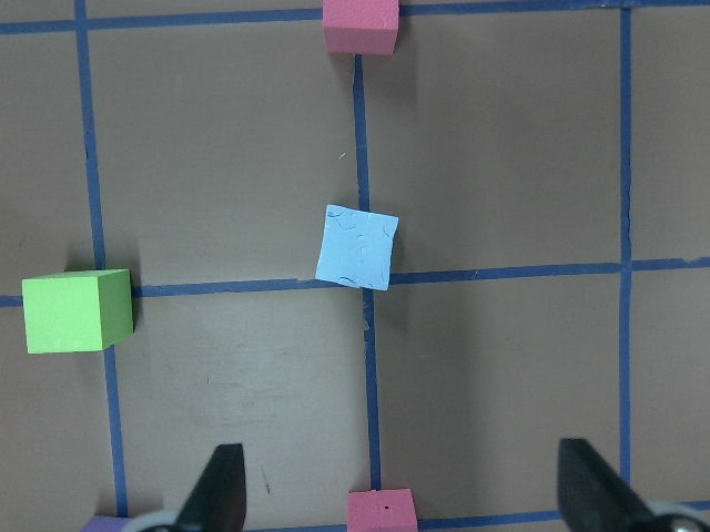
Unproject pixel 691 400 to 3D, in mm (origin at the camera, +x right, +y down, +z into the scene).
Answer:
(317, 126, 487)

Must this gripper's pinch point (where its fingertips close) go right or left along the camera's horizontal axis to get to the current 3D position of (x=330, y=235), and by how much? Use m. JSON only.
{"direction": "left", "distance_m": 0.035}

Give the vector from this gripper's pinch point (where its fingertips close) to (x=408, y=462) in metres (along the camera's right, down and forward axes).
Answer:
(0.036, 0.127, 0.326)

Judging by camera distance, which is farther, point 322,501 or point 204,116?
point 322,501

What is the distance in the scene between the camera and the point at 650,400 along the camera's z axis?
48.6 cm

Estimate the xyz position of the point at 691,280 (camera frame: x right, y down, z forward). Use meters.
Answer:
(0.311, 0.012, 0.478)

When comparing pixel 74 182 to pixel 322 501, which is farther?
pixel 322 501

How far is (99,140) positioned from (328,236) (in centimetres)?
22.9

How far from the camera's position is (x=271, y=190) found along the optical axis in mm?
463

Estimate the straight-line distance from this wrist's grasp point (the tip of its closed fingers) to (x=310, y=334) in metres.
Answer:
0.32

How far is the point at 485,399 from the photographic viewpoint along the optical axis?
483 millimetres

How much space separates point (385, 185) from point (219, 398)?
0.25 m

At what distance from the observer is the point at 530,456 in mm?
488

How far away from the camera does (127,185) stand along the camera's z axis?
18.07 inches

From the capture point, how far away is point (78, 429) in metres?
0.47

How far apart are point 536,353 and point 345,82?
0.993 ft

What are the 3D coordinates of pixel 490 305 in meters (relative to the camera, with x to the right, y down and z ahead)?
(0.123, 0.034, 0.476)

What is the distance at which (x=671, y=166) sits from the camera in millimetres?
469

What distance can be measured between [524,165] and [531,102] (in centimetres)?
5.6

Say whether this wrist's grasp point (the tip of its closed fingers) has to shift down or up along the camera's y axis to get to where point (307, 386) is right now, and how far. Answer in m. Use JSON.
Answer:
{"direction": "down", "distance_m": 0.052}

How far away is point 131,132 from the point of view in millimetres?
455

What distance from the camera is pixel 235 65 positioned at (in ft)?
1.49

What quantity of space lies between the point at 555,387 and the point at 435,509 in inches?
6.40

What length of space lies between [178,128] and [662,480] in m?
0.56
